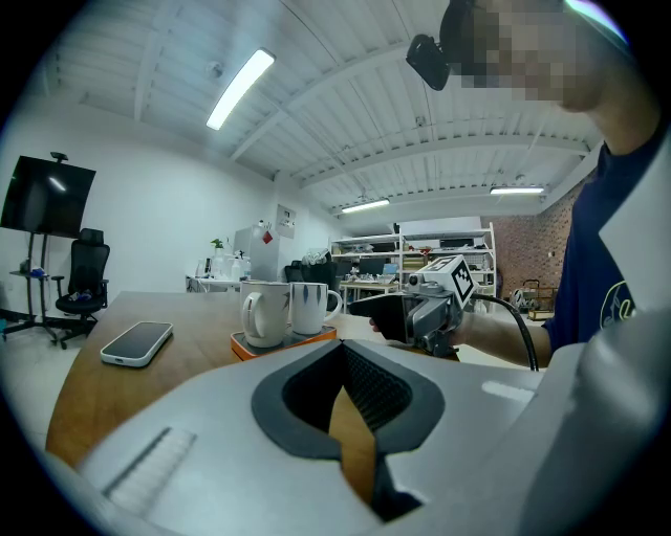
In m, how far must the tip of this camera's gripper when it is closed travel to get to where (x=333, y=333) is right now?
0.204

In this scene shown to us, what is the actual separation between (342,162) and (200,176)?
2427 millimetres

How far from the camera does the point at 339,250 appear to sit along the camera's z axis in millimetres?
4350

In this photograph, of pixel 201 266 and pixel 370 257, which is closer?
pixel 201 266

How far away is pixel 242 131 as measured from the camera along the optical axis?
1.792m

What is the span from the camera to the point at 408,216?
3.838 m

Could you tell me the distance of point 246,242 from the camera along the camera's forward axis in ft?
6.743

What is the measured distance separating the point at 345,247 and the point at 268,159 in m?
2.922

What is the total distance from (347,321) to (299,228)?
3.137 meters

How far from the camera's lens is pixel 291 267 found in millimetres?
2831

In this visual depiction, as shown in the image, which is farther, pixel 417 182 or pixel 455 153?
pixel 417 182

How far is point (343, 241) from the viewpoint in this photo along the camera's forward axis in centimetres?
422.6

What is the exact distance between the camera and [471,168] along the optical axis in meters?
2.154

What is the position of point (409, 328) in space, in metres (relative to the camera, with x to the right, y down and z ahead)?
(0.079, 0.068, 0.156)

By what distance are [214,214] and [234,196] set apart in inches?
18.89

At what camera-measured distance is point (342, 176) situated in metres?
3.020

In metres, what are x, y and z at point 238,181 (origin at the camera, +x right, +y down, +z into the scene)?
(-1.729, -1.486, 2.338)

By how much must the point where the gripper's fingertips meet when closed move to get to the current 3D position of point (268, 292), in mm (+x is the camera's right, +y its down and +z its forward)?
(-97, -18, 88)

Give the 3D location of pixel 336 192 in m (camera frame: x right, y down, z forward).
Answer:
(-0.017, -1.815, 3.685)

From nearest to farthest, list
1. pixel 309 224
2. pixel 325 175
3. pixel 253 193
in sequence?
pixel 253 193 → pixel 325 175 → pixel 309 224

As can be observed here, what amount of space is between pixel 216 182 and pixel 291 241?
1.738 metres

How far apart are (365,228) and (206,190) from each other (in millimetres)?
4017

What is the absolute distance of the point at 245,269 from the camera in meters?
1.512

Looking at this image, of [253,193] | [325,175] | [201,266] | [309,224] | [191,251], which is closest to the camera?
[201,266]

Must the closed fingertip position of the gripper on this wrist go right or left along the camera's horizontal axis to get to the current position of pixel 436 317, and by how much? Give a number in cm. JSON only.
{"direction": "right", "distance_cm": 10.8}

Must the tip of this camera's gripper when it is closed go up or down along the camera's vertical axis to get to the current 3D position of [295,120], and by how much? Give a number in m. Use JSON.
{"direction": "up", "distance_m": 1.969}
